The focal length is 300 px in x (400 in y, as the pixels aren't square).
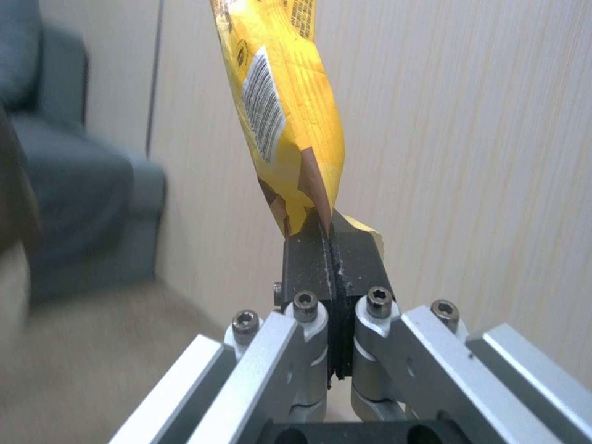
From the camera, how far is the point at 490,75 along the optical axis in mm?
381

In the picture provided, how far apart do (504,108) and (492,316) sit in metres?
0.22

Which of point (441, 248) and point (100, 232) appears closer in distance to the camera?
point (441, 248)

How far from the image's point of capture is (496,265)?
0.42 meters

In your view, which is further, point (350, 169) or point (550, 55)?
point (350, 169)

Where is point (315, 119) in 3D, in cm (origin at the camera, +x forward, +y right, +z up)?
(12.8, 0.8, 3.3)

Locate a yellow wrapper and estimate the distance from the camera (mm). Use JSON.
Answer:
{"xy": [287, 111], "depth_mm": 122}

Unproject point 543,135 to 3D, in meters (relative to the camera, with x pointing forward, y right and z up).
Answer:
(0.362, 0.302, 0.080)

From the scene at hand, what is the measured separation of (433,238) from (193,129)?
1.929 feet

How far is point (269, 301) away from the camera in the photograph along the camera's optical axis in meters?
0.72

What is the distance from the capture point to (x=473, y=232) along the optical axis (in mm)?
431

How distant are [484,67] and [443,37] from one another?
6.1cm

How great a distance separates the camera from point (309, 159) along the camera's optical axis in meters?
0.12

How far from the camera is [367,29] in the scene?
46.0 centimetres

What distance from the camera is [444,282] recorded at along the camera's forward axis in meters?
0.47

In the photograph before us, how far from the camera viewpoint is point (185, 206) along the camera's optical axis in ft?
2.73

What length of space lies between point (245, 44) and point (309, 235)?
0.224 feet
